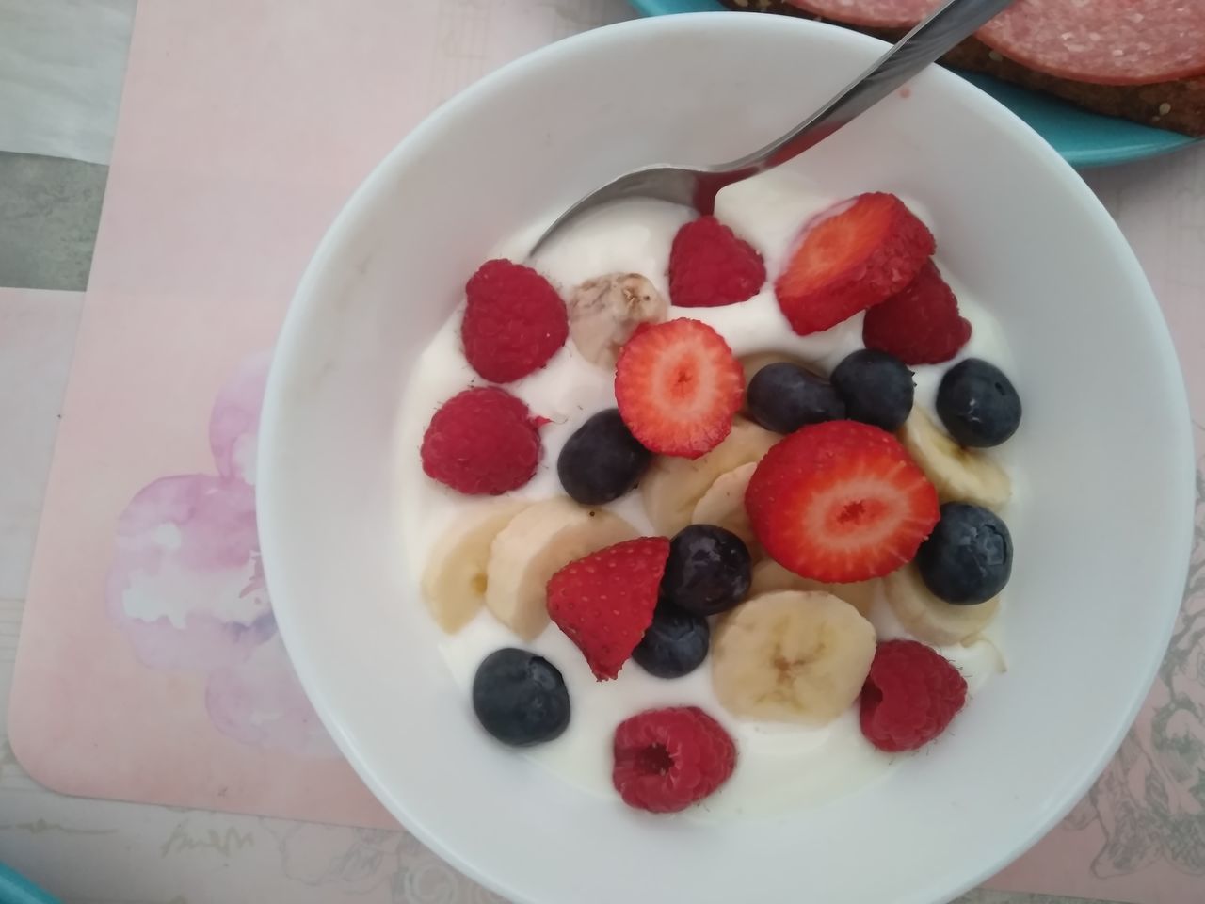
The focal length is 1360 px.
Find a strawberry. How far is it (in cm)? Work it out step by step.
Pixel: (842, 503)
Edge pixels: (745, 493), (938, 512)
Size in pixels = sqrt((938 - 745)**2 + (512 - 493)**2) = 194 px
Physical size ~ 3.2 cm
Distance from the camera = focal length * physical size / size in pixels = 1360 * 3.2 / 194 = 22.4 cm
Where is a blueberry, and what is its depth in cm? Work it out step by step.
Pixel: (792, 398)
Edge pixels: (748, 392), (843, 407)
Size in pixels = sqrt((843 - 748)**2 + (407 - 392)**2) = 96 px
Physical size ~ 1.6 cm
Distance from the camera = focal length * physical size / size in pixels = 1360 * 1.6 / 96 = 22.7 cm
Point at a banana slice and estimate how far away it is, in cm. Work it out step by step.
Pixel: (791, 657)
Edge pixels: (711, 668), (874, 646)
Size in pixels = sqrt((874 - 711)**2 + (668 - 646)**2) = 164 px
Physical size ~ 2.8 cm
Distance from the camera = focal length * physical size / size in pixels = 1360 * 2.8 / 164 = 23.2 cm
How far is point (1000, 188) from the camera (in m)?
0.23
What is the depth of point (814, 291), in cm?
22.9
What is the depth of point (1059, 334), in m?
0.23
